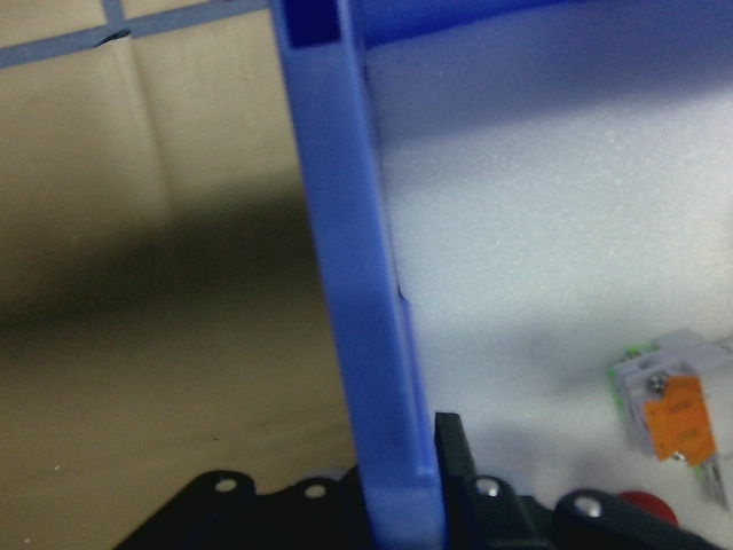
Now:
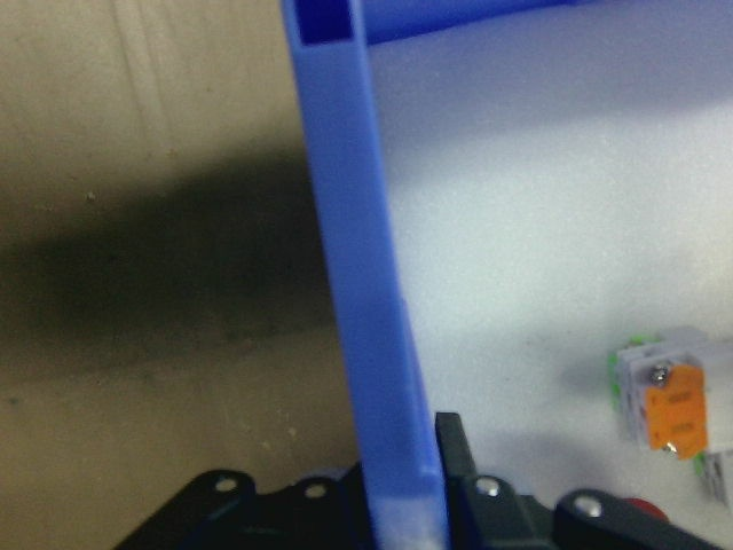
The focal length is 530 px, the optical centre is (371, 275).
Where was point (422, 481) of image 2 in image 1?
moved
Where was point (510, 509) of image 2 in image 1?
on the gripper
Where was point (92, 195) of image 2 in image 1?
hidden
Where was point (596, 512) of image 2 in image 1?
on the gripper
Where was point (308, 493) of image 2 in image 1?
on the gripper
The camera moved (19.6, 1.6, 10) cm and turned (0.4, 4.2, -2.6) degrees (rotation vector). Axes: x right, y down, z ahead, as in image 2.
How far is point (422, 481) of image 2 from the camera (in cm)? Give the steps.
Match in image 1: it moved, so can't triangulate
Estimated depth ≈ 11.0 cm
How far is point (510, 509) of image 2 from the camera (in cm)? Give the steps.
Match in image 1: it moves with the camera, so can't triangulate
Estimated depth ≈ 10.4 cm
